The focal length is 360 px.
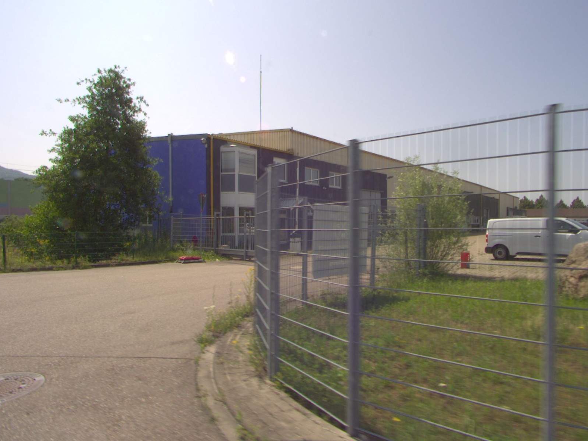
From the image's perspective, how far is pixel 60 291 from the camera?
28.3ft

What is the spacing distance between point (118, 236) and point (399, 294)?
670 inches

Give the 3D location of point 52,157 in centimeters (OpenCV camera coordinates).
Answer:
(-1226, -306, 1858)

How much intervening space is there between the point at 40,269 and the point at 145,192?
278 inches

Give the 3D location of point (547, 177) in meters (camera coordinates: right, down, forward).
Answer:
(1.30, -0.21, 1.83)

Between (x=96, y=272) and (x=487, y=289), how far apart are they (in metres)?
12.0

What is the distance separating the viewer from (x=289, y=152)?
26355 mm

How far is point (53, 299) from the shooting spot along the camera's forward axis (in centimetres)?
769

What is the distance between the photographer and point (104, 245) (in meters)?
18.6

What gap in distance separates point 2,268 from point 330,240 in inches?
476

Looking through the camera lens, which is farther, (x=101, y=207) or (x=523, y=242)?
(x=101, y=207)

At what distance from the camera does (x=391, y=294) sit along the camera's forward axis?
8.47 meters

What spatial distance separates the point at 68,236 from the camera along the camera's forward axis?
19047 mm

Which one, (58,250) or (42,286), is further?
(58,250)

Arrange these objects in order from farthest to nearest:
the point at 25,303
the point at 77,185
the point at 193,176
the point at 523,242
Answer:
the point at 193,176, the point at 77,185, the point at 523,242, the point at 25,303

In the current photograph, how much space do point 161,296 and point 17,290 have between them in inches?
146

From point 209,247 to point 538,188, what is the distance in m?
18.3

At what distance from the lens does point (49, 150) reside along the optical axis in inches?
724

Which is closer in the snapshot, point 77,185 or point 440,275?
point 440,275

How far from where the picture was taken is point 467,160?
215 centimetres

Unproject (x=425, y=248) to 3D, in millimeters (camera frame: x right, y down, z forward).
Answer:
(3972, 820, 10844)

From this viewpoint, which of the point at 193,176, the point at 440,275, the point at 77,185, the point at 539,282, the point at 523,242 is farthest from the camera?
the point at 193,176

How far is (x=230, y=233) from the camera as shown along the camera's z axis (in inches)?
857
